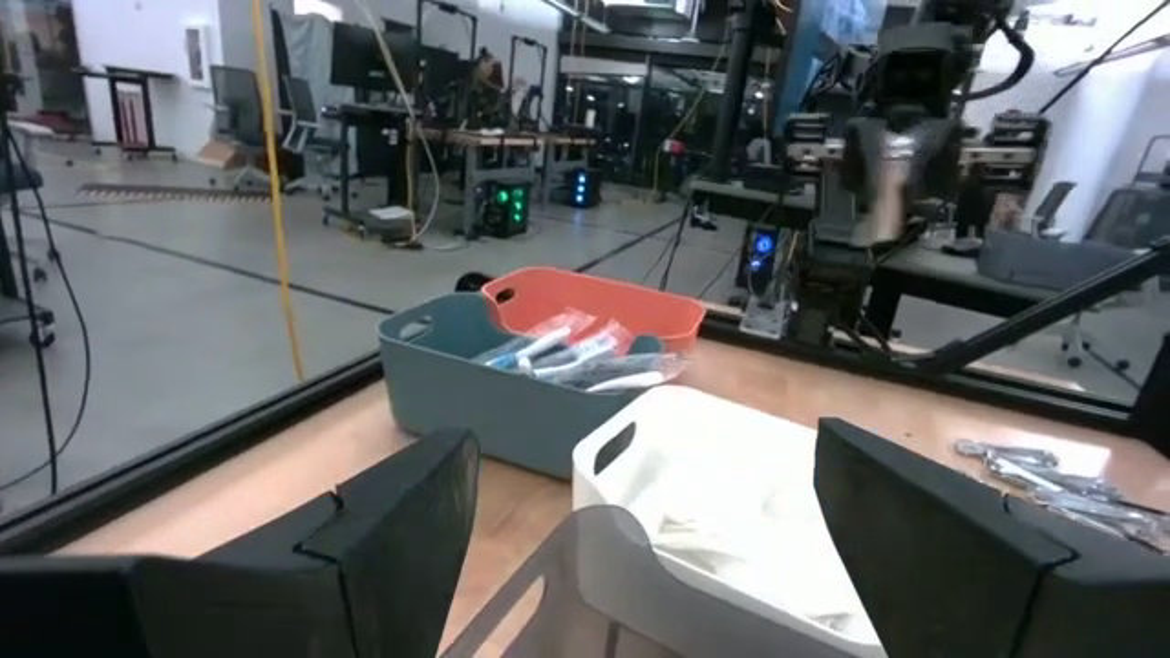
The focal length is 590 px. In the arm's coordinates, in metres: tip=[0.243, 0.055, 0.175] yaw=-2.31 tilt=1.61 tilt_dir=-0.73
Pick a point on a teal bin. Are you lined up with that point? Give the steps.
Teal bin: pixel (531, 417)
Where the gripper would land if lowered straight down: below the picture
Error right in the picture ≈ -0.037 m
Error up in the picture ≈ 0.260 m
Picture right, in the arm's axes = (cos(yaw), sin(yaw)) = (cos(-2.31), sin(-2.31)) = (-0.674, -0.739)
Picture up, in the arm's axes = (-sin(yaw), cos(yaw)) = (0.739, -0.674)
Move = error right · picture right + error up · picture up = -0.037 · (-0.674, -0.739) + 0.260 · (0.739, -0.674) = (0.217, -0.148) m
New position = tip + move = (0.243, 0.055) + (0.217, -0.148) = (0.460, -0.093) m
Distance to move = √(0.217² + (-0.148)²) = 0.263 m
Lined up (within 0.02 m)? 0.263 ≥ 0.02, so no
